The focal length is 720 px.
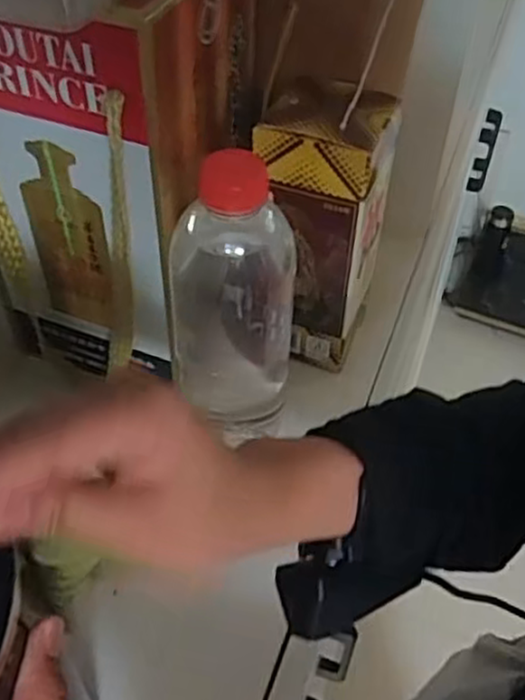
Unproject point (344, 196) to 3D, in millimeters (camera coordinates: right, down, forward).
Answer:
(56, -104, 480)

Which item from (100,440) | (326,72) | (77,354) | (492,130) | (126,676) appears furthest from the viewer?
(492,130)

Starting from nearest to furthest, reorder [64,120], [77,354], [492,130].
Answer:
[64,120] → [77,354] → [492,130]

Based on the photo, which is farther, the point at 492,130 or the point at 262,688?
the point at 492,130

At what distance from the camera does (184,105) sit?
0.405 metres

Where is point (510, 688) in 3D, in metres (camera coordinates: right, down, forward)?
(0.147, 0.198, 0.453)

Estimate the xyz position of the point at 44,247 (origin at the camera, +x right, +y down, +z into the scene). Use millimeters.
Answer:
(-153, -72, 505)

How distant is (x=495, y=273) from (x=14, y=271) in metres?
1.523

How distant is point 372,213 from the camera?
0.547m

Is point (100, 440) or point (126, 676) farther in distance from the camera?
point (126, 676)

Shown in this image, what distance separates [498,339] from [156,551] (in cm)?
158.8

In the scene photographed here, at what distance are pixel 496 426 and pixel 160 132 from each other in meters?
0.241

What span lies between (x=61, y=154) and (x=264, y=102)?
0.158 metres

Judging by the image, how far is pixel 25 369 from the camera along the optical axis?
638mm

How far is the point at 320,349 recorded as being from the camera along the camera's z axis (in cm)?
59.8

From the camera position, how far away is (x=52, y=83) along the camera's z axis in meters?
0.391

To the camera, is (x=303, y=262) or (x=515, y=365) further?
(x=515, y=365)

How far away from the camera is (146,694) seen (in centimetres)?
44.9

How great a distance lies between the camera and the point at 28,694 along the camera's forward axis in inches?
10.28

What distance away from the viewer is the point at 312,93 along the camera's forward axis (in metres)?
0.499

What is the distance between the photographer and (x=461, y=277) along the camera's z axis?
182.0 cm

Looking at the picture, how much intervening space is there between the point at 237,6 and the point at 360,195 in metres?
0.147

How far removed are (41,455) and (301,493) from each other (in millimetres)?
115
